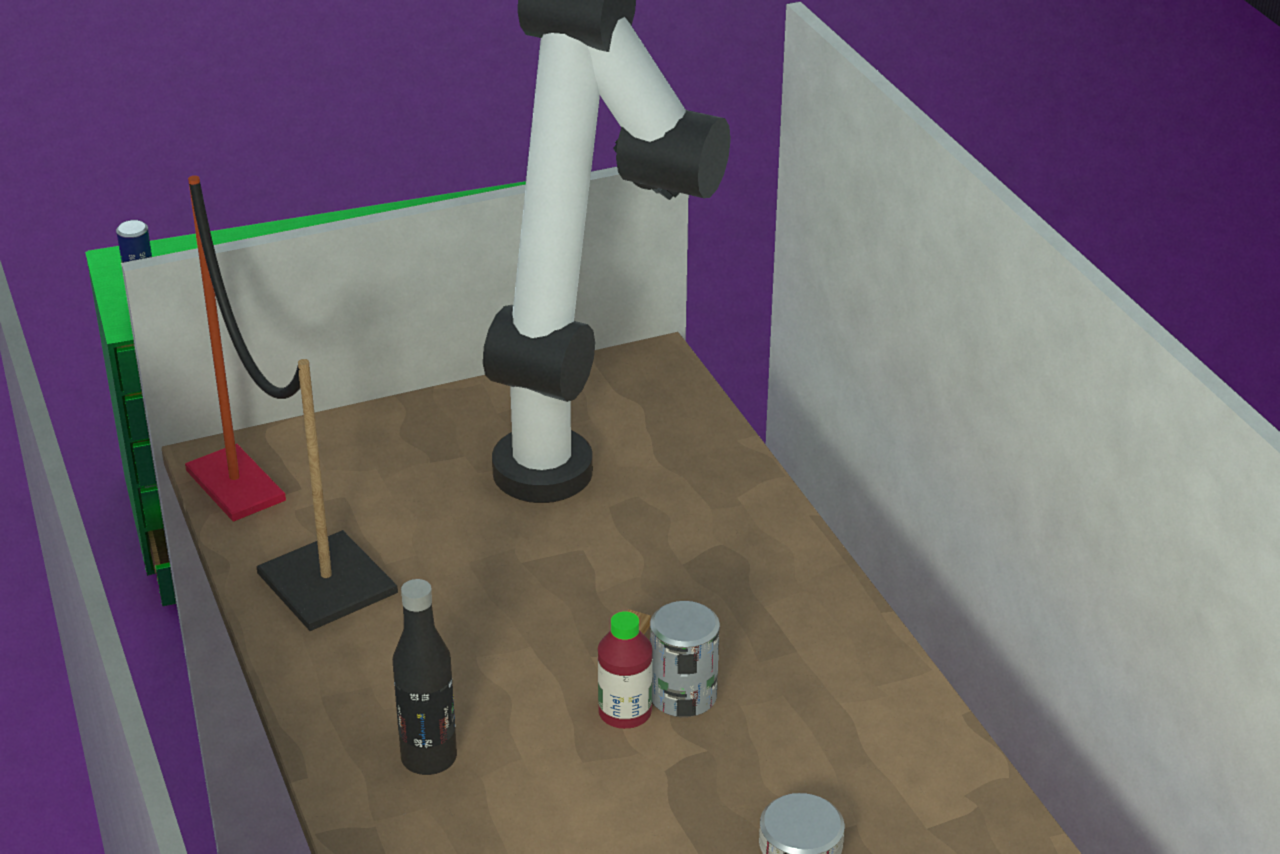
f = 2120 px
* **the can seen at (x=684, y=658) range from camera (feet):** 7.4
* **the bottle seen at (x=625, y=673) range from camera (feet):** 7.4
* **the point at (x=184, y=425) range from camera (feet):** 8.9
* **the point at (x=604, y=643) range from camera (feet):** 7.4
* **the point at (x=775, y=171) range from camera (feet):** 16.7
* **the point at (x=645, y=61) range from camera (feet):** 7.9
* **line length the bottle seen at (x=625, y=673) to the point at (x=775, y=171) (feet):** 9.9
